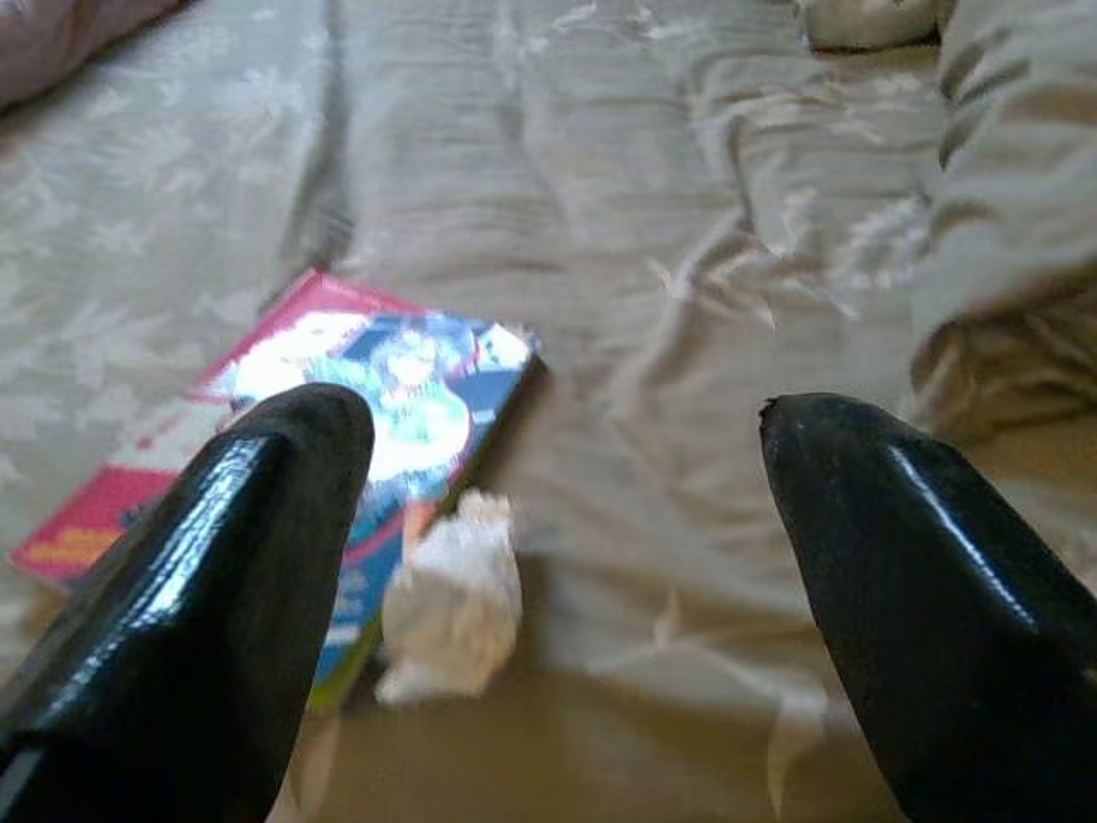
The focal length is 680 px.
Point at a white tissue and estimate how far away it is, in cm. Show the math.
Location: (451, 612)
Edge pixels: (387, 594), (520, 604)
Span in pixels = √((520 − 387)² + (604 − 594)²) = 133 px
True span ≈ 4.5 cm
Distance = focal length × true span / span in pixels = 680 × 4.5 / 133 = 23.0 cm
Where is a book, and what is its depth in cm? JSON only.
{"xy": [439, 378], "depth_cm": 30.9}
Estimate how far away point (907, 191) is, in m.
0.452
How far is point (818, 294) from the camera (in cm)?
38.1
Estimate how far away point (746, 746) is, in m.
0.235
